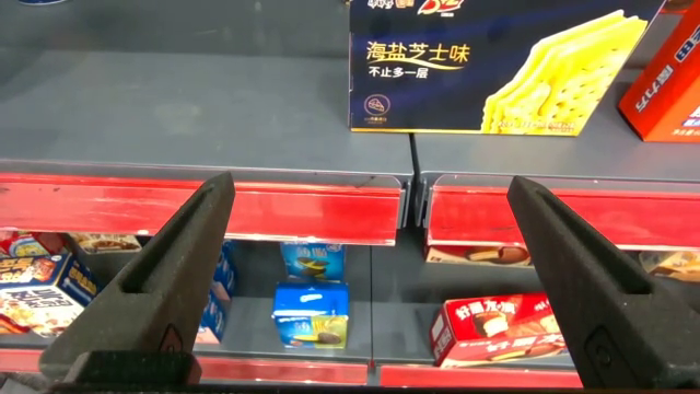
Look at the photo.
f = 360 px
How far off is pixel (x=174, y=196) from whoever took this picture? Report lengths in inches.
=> 9.0
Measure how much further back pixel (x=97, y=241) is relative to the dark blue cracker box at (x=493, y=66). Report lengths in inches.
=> 15.3
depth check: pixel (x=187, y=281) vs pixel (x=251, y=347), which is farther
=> pixel (x=251, y=347)
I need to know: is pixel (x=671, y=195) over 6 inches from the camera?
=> Yes
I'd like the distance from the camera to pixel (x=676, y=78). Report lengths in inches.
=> 8.8
